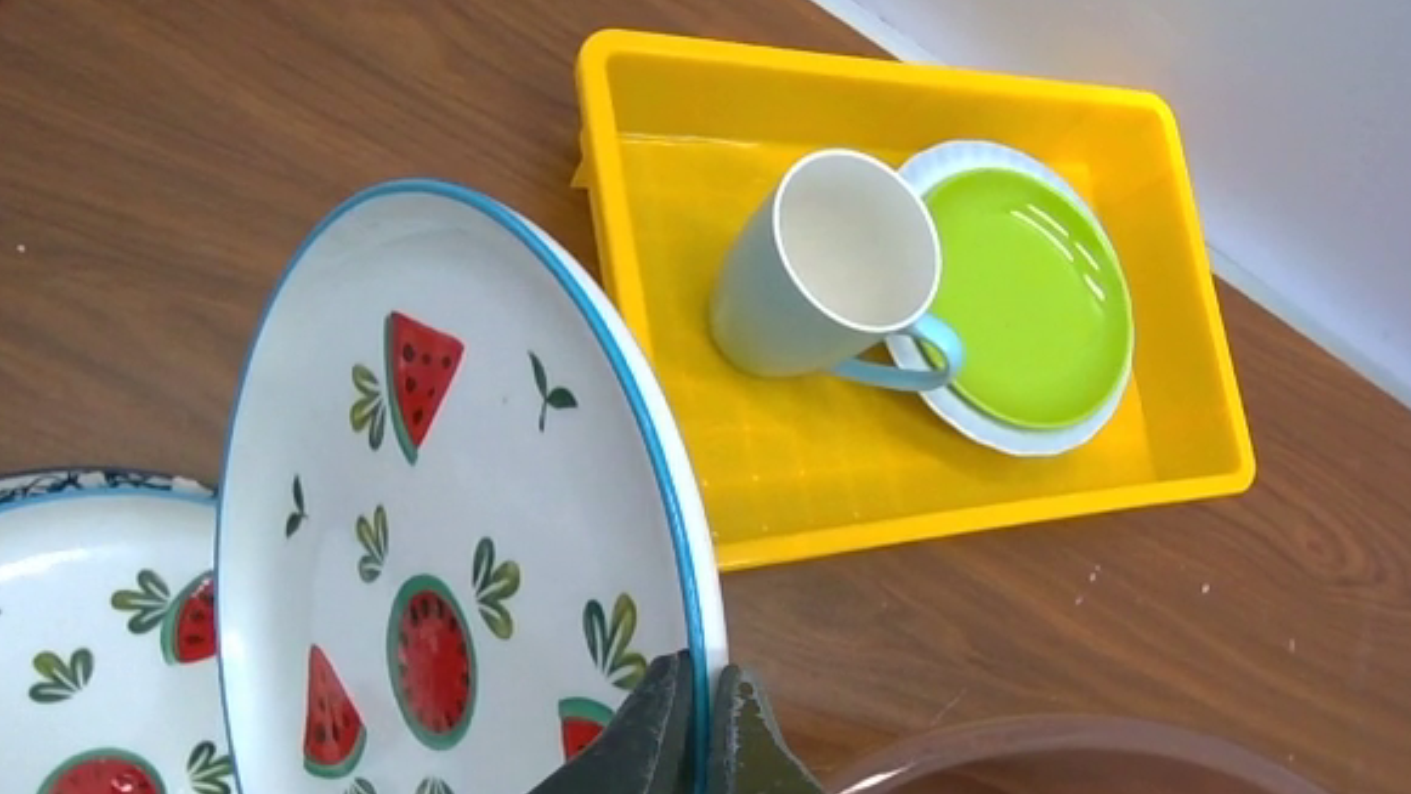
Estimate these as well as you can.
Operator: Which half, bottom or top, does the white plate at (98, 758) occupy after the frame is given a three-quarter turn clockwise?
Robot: bottom
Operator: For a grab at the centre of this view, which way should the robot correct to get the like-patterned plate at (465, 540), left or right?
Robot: left
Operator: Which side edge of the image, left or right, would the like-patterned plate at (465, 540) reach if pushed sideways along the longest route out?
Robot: right
